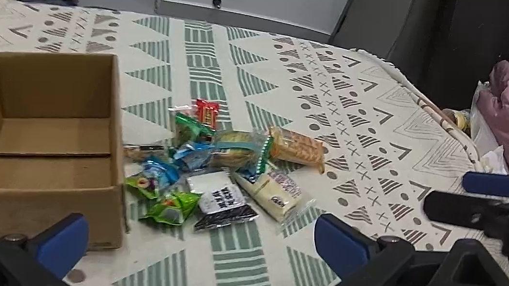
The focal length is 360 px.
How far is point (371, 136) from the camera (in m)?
0.566
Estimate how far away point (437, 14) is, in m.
0.701
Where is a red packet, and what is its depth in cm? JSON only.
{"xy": [206, 110], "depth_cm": 50.8}
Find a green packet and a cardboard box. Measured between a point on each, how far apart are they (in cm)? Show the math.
Green packet: pixel (175, 208), depth ≈ 35.2 cm
Cardboard box: pixel (35, 149), depth ≈ 39.2 cm
Offset in the image plane ≈ 17.8 cm
Depth offset = 39.2 − 35.2 = 4.0 cm
Straight-line distance = √(offset in the image plane² + depth offset²) = √(17.8² + 4.0²) = 18.2 cm
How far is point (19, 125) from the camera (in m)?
0.413
